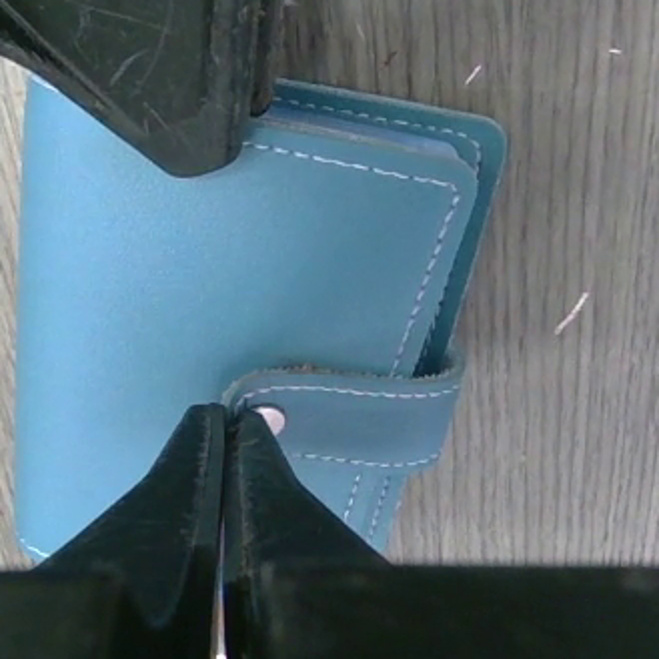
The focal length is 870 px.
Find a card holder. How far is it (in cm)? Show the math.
Pixel: (251, 285)
Opposite edges: (19, 317), (454, 326)
Size in the image = √((454 - 19)² + (326 - 317)²) = 435 px
Actual size ≈ 7.5 cm
Distance = focal length × actual size / size in the image = 870 × 7.5 / 435 = 15.0 cm
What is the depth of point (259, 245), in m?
0.14
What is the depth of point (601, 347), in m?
0.16
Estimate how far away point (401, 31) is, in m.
0.14
